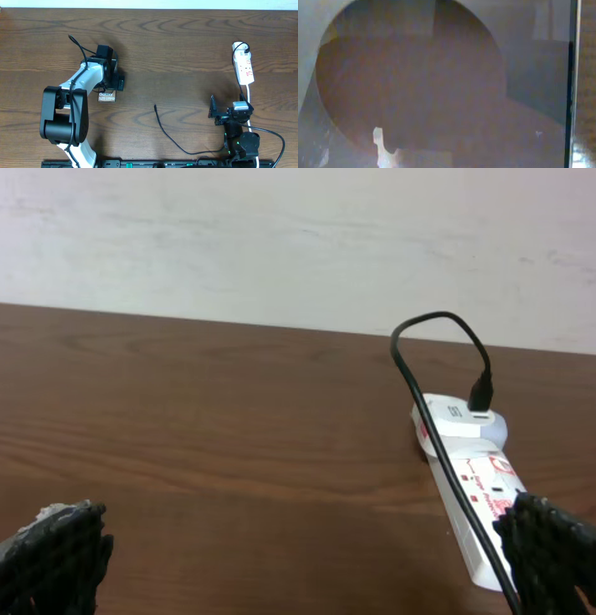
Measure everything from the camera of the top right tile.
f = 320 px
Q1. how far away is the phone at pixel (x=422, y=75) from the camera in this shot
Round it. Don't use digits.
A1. Eight centimetres.

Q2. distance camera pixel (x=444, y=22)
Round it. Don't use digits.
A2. Eight centimetres.

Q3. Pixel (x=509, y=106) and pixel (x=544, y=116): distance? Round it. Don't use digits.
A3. One centimetre.

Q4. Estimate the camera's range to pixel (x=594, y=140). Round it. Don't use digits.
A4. Nine centimetres.

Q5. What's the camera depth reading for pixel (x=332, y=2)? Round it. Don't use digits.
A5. Eight centimetres.

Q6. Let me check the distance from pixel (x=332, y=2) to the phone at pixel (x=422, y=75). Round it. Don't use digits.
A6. Three centimetres.

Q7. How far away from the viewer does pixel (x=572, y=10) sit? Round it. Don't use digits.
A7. Seven centimetres.

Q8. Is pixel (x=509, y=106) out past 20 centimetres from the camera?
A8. No.

